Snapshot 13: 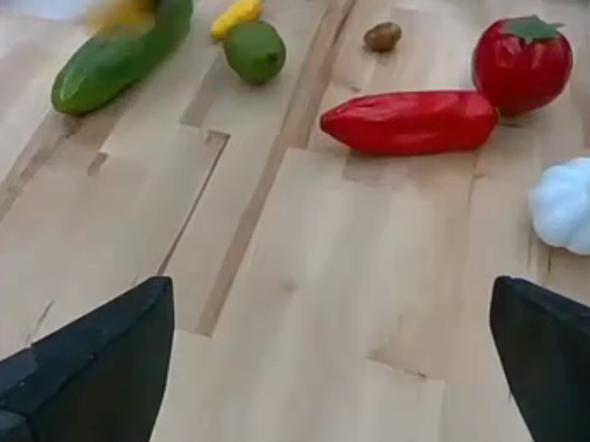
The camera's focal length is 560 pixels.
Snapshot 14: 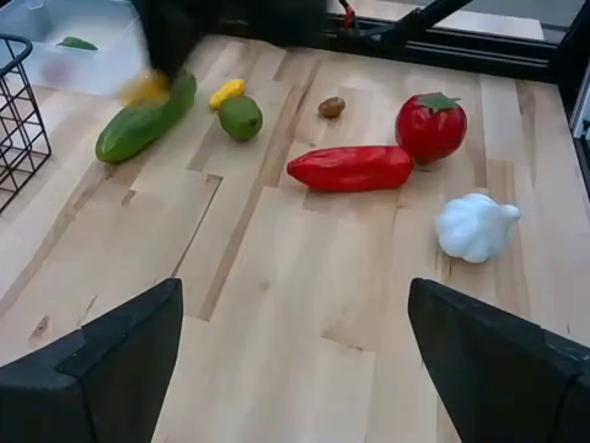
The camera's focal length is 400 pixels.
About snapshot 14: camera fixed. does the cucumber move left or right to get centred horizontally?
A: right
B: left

A

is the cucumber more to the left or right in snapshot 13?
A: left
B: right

A

